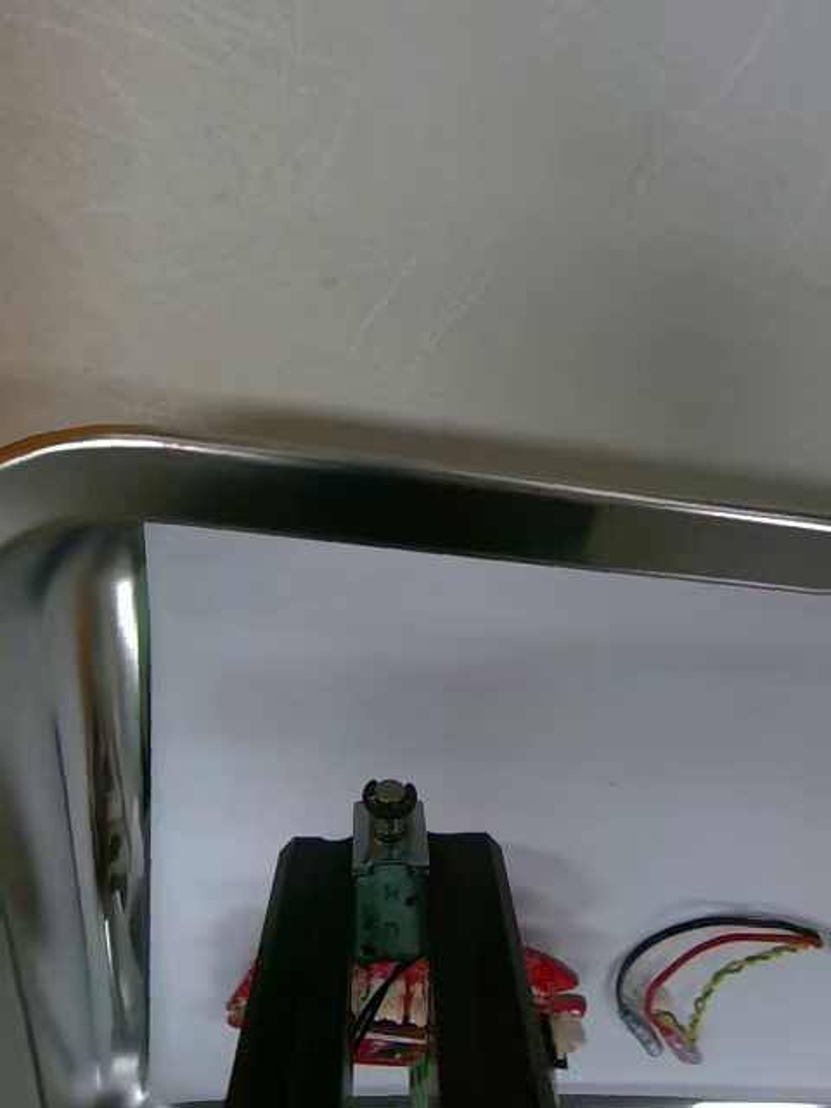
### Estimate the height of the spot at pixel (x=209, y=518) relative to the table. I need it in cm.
3.1

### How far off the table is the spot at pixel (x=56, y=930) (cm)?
1.7

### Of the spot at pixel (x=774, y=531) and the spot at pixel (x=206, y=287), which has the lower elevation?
spot at pixel (x=206, y=287)

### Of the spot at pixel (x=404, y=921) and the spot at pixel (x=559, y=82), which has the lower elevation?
spot at pixel (x=559, y=82)

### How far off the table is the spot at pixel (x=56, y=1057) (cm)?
1.7

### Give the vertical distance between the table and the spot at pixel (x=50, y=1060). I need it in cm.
1.8

